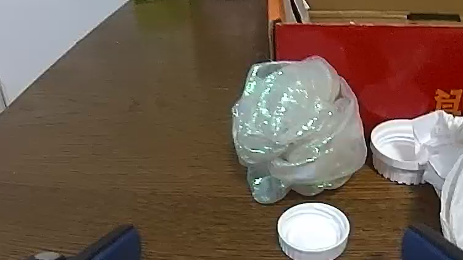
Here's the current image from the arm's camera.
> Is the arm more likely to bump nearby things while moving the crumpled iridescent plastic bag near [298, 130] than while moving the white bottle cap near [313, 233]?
yes
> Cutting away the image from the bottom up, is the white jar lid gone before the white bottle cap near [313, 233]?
no
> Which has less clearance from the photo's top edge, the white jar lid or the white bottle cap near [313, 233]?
the white jar lid
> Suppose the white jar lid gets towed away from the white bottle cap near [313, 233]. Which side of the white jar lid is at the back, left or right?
left
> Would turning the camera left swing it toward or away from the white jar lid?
away from
